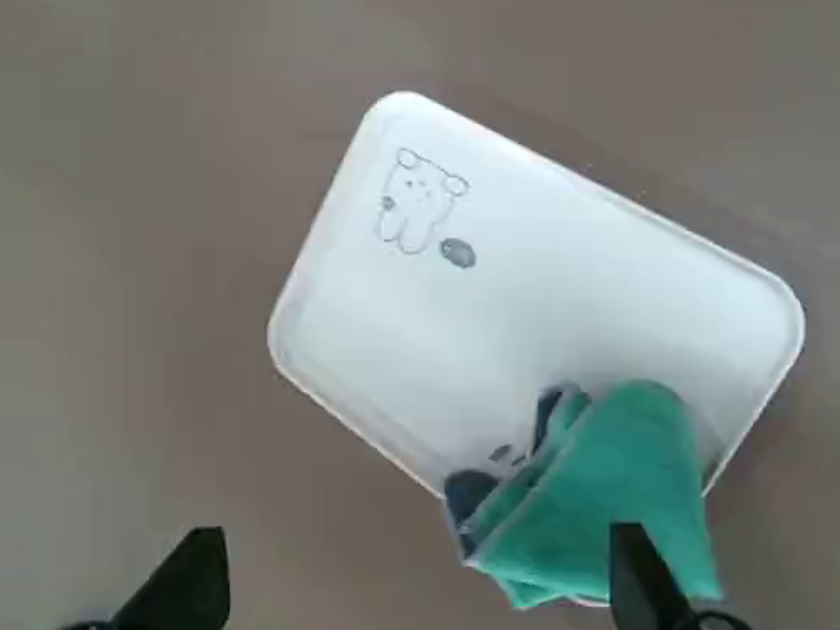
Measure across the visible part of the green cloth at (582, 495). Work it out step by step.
Real span ~ 11.0 cm
Edges: (570, 391), (594, 599)
Span in the image = sqrt((594 - 570)**2 + (599 - 391)**2) = 209 px
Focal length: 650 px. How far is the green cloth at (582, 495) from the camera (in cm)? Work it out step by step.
Distance from the camera = focal length * real span / span in the image = 650 * 11.0 / 209 = 34.2 cm
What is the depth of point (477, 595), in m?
0.418
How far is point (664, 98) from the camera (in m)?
0.374
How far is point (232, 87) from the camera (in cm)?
50.8
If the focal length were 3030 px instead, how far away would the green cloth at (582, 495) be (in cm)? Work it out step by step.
Distance from the camera = focal length * real span / span in the image = 3030 * 11.0 / 209 = 159.5 cm
